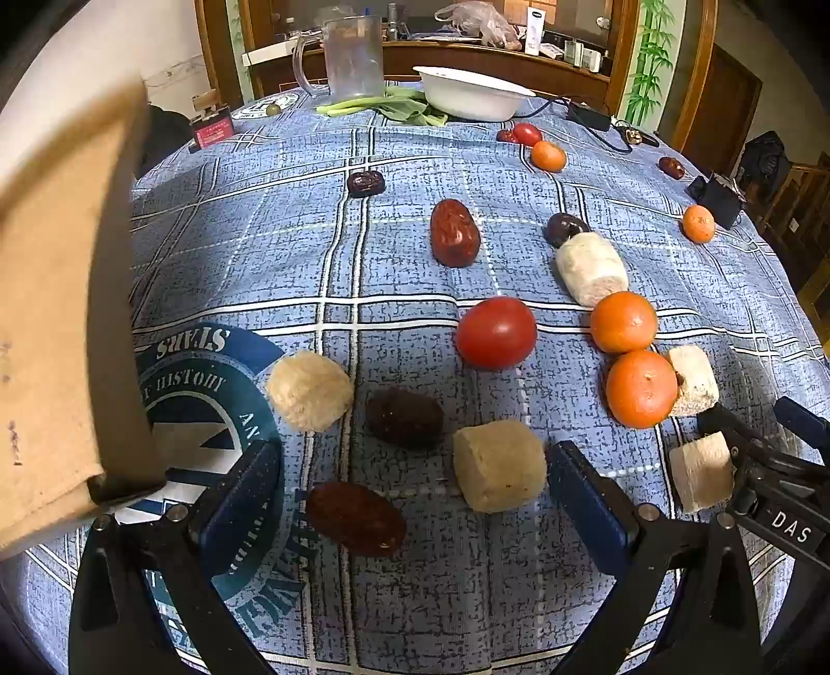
If they were exactly equal in size, which would fill less of the frame: the orange seen at (641, 388) or the red date seen at (454, 233)?
the red date

Which of the orange seen at (641, 388) or the red date seen at (454, 233) would a right-to-left scan of the image pass over first?
the orange

To keep a tool well away from the red date seen at (454, 233), on which side of the orange seen at (641, 388) should it wait, left or right in the image?
right

If a portrait-mode effect kept the foreground crisp and blurred the background, which of the orange seen at (641, 388) or the red date seen at (454, 233) would end up sharper?
the orange

